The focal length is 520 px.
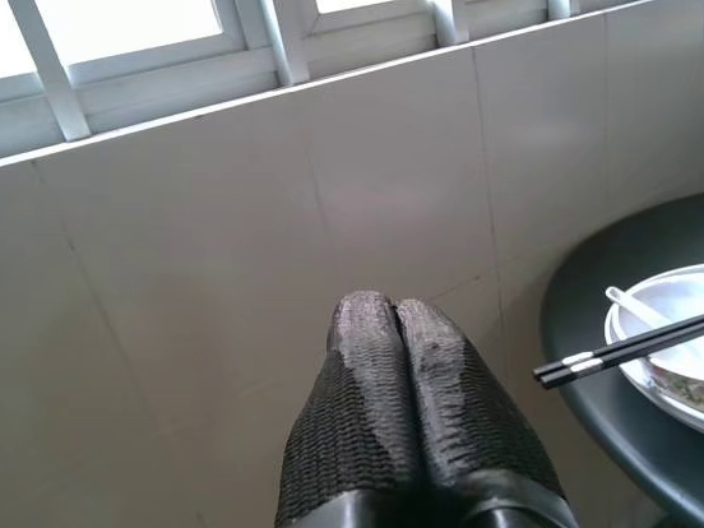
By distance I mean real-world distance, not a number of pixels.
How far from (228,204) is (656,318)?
323mm

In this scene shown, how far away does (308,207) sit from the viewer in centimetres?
43.0

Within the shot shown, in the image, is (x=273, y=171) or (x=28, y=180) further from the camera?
(x=273, y=171)

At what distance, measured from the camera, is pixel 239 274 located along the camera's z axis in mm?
415

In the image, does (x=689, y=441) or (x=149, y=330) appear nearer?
(x=689, y=441)

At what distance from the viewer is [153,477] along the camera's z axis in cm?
42.5

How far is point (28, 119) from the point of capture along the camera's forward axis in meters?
0.384

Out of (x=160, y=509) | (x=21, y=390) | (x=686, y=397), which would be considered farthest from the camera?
(x=160, y=509)

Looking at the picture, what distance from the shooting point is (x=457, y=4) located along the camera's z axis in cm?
51.4

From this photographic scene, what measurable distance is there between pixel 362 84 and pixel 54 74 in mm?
229

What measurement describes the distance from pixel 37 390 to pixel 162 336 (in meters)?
0.090

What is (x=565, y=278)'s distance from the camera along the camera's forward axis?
54.2 centimetres

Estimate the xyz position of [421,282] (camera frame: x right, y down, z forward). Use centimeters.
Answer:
(6.9, 1.9, 51.4)

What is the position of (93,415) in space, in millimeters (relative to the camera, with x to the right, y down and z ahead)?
(-194, 114, 387)

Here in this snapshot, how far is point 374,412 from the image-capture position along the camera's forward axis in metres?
0.063

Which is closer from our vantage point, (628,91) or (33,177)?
(33,177)

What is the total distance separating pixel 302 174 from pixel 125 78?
0.523 ft

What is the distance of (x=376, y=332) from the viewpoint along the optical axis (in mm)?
76

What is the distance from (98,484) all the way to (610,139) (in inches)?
24.80

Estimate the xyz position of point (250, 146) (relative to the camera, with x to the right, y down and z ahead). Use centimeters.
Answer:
(-7.7, -9.0, 39.4)

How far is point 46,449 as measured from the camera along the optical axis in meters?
0.378

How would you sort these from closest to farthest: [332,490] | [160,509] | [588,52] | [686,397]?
[332,490]
[686,397]
[160,509]
[588,52]

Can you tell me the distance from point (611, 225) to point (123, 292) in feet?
1.851
